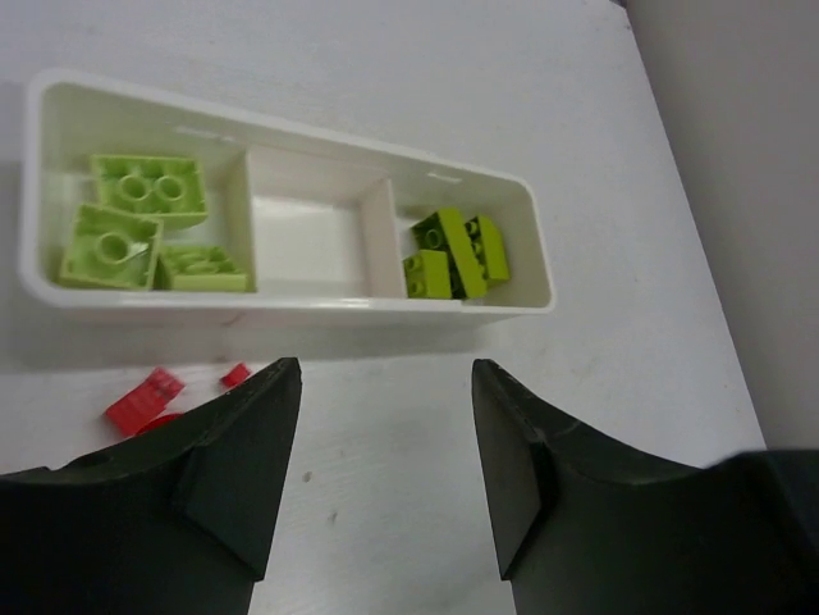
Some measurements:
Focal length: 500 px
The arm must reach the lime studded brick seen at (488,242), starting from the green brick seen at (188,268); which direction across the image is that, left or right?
right
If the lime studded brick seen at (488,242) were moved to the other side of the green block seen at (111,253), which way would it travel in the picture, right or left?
left
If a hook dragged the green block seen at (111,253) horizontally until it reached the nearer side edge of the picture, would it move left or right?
left
